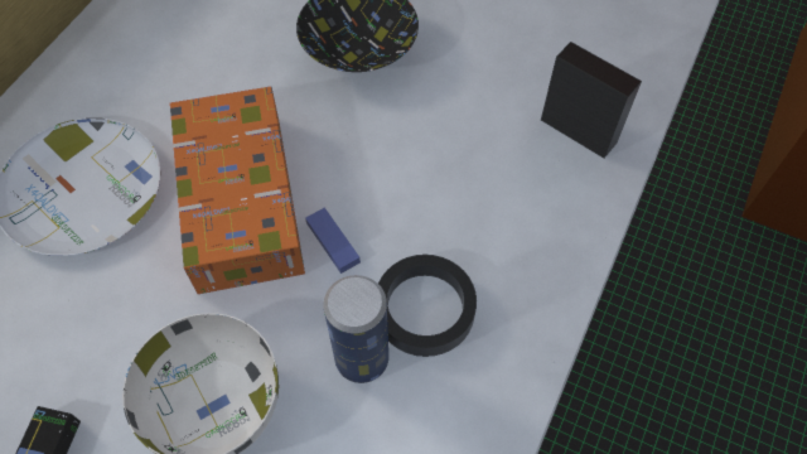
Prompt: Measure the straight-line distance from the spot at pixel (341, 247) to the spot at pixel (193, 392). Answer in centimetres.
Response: 20.4

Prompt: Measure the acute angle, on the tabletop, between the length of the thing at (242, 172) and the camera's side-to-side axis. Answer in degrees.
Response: 78

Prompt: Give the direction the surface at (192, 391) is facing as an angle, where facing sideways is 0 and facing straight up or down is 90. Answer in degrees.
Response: 90

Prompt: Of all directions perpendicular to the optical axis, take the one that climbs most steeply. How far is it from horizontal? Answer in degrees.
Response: 30

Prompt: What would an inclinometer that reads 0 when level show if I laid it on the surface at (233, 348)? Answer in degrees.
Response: 51

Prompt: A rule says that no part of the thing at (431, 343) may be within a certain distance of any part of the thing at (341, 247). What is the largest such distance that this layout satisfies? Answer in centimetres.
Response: 3.5

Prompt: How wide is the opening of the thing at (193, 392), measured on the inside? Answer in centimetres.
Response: 13.3

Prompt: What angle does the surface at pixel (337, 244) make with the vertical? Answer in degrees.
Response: 90

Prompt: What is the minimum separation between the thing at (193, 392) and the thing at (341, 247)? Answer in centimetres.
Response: 11.8

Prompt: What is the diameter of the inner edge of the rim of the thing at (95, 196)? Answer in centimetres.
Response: 17.5

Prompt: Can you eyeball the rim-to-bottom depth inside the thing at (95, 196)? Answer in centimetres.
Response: 1.3

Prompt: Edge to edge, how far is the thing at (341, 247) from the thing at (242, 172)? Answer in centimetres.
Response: 1.0

